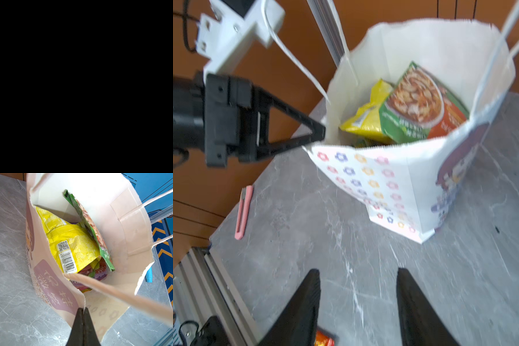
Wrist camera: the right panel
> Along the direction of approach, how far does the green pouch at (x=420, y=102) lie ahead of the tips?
188 millimetres.
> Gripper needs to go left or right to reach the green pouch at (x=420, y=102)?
Right.
